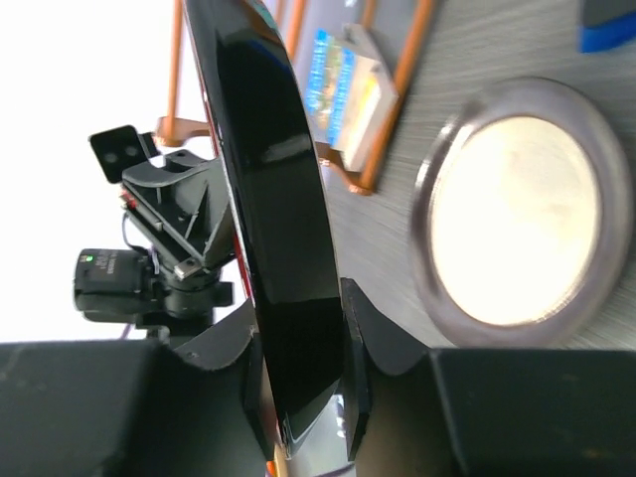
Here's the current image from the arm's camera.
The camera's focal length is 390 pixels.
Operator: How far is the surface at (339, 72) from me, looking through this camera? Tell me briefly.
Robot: Roughly 54.6cm from the viewpoint.
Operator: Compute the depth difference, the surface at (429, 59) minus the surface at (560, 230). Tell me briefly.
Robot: Something like 18.0cm.
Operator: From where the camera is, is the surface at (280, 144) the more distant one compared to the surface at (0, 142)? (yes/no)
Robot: No.
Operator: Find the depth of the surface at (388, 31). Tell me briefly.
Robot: I'd estimate 56.0cm.
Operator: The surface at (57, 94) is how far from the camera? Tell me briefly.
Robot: It's 63.9cm away.
